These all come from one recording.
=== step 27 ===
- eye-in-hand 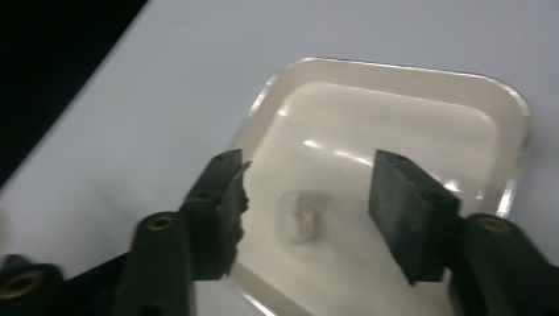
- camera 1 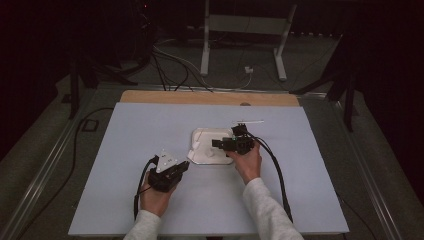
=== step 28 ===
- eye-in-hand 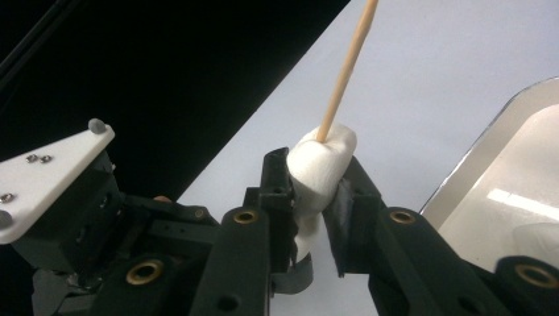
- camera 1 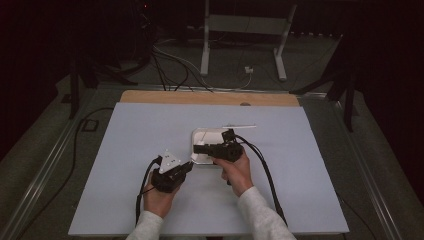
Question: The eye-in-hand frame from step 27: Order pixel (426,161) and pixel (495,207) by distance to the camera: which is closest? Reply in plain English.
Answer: It looks like pixel (495,207) is nearer.

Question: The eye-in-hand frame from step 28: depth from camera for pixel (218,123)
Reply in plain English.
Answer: Approximately 0.979m.

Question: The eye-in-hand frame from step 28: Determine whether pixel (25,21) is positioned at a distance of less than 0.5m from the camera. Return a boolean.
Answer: false

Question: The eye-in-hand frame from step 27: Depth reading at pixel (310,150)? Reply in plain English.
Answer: I'd estimate 0.187m.

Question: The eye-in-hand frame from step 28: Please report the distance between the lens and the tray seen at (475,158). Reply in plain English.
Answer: Around 0.190m.

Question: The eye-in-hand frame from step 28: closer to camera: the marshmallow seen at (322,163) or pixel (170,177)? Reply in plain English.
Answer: The closer one is the marshmallow seen at (322,163).

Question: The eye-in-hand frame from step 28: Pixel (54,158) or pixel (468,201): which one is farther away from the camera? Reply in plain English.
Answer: Probably pixel (468,201).

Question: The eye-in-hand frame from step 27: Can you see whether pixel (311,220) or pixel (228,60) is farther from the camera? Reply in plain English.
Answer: I'd go with pixel (228,60).

